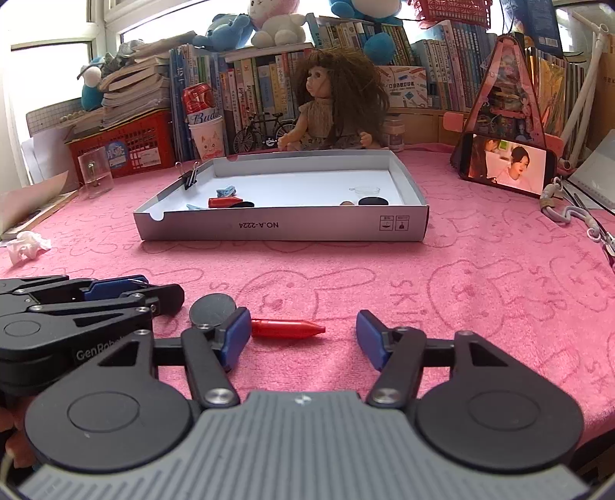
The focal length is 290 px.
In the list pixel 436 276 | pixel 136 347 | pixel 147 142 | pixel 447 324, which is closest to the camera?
pixel 136 347

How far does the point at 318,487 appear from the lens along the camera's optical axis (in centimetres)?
3.3

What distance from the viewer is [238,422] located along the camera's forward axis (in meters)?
0.048

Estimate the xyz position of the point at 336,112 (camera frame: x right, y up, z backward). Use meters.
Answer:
(0.059, 0.247, -0.490)

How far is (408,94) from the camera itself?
0.541m

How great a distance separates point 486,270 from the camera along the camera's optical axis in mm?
202

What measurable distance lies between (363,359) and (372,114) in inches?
17.88

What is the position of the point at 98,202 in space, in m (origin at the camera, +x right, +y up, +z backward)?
(-0.423, 0.087, -0.473)

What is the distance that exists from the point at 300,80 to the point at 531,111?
0.443 m

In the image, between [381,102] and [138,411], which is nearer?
[138,411]

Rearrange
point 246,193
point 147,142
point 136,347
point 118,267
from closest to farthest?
point 136,347 → point 118,267 → point 246,193 → point 147,142

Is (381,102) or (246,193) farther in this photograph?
(381,102)

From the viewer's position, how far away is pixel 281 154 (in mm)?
452

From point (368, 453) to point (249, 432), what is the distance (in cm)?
2.2

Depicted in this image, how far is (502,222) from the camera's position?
270 mm

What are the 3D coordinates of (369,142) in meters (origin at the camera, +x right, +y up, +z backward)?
(0.116, 0.185, -0.483)

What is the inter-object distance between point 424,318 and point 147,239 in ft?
0.945

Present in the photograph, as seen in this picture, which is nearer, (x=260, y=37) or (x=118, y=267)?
(x=118, y=267)

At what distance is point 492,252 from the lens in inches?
8.75

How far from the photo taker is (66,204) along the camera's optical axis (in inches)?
20.58

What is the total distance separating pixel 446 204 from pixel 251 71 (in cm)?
53.4

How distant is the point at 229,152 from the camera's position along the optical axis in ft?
2.180

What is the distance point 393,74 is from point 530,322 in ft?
1.867
